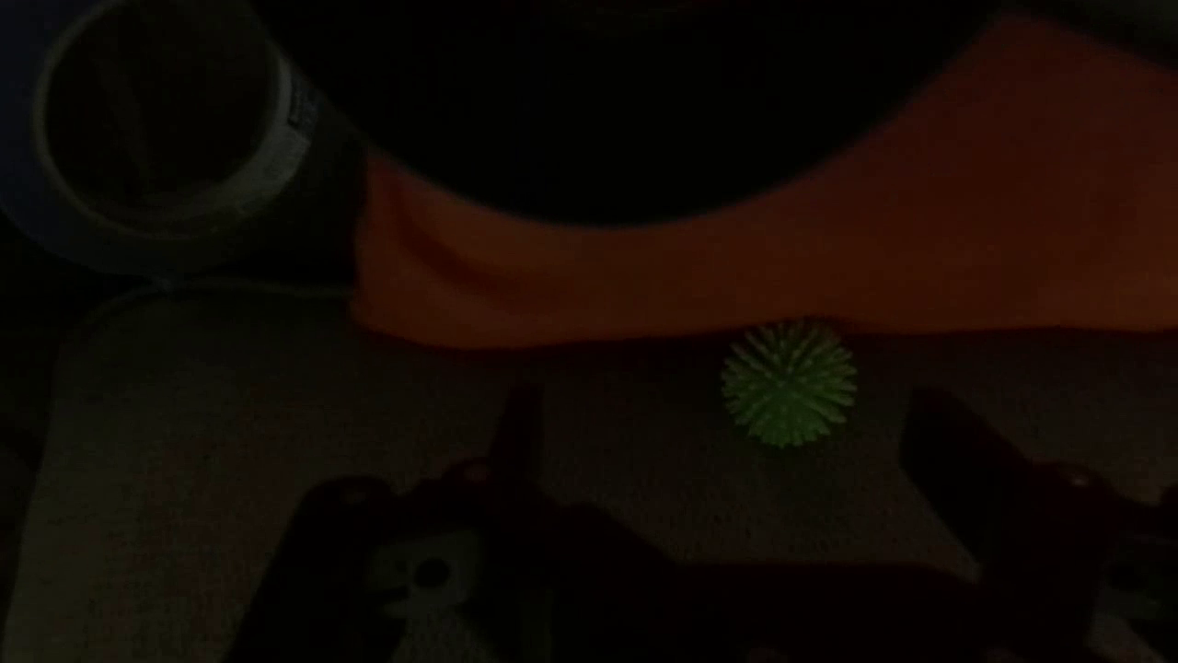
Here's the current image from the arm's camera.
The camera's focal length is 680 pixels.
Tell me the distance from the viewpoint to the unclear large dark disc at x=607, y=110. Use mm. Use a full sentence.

The camera is separated from the unclear large dark disc at x=607, y=110 by 86 millimeters.

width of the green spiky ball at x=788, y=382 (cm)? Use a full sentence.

The physical width of the green spiky ball at x=788, y=382 comes out to 3.8 centimeters.

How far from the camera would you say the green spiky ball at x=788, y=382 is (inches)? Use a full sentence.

The green spiky ball at x=788, y=382 has a depth from the camera of 7.5 inches.

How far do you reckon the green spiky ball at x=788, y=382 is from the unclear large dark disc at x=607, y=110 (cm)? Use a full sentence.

The direct distance between the green spiky ball at x=788, y=382 and the unclear large dark disc at x=607, y=110 works out to 12.5 centimeters.

